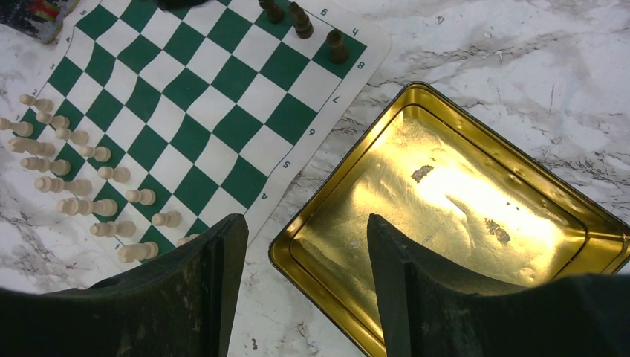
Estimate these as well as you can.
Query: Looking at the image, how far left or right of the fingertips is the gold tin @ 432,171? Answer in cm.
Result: right 9.9
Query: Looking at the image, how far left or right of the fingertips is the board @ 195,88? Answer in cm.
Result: left 11.7
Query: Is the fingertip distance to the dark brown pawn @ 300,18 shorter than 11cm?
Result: No
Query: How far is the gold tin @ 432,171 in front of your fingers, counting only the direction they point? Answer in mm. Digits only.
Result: 93
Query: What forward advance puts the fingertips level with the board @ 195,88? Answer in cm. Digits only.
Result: 19.8
